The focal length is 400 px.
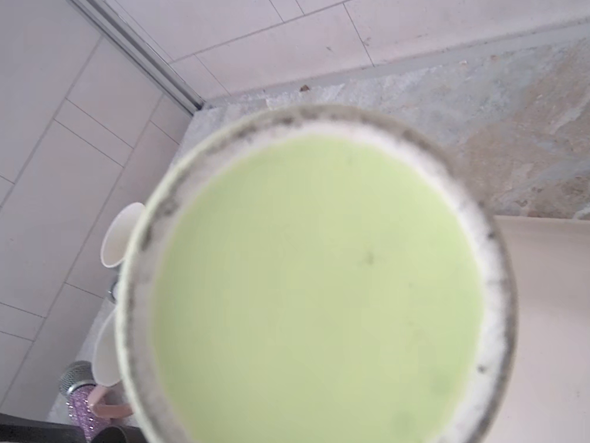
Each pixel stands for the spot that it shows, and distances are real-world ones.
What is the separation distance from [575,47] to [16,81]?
28.16 inches

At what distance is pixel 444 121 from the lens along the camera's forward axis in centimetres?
41.3

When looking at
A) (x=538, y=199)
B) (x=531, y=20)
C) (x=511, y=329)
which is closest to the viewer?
(x=511, y=329)

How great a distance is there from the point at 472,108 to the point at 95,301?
0.663m

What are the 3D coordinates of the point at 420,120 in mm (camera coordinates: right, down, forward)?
(136, -99, 435)

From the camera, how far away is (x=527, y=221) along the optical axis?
298mm

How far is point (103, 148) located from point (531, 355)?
70.5 centimetres

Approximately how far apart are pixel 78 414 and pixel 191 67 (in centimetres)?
54.1

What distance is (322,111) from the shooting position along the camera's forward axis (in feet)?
0.177

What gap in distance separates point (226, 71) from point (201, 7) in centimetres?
11.2

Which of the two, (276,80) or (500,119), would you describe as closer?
(500,119)

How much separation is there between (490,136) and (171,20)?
513 millimetres

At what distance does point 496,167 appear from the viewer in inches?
13.87

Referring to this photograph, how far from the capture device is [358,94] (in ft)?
1.693

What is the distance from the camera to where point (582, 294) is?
0.851 feet

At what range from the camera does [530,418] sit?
242 mm

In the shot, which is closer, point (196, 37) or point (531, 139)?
point (531, 139)

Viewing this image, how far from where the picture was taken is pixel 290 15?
552 mm

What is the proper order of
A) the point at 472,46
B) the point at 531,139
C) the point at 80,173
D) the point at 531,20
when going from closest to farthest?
the point at 531,139 → the point at 531,20 → the point at 472,46 → the point at 80,173

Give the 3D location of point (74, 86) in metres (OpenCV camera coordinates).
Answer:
(-0.349, -0.196, 0.690)

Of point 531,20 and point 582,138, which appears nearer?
point 582,138

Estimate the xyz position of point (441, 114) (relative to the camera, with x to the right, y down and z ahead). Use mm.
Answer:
(154, -101, 421)

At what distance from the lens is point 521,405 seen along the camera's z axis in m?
0.248
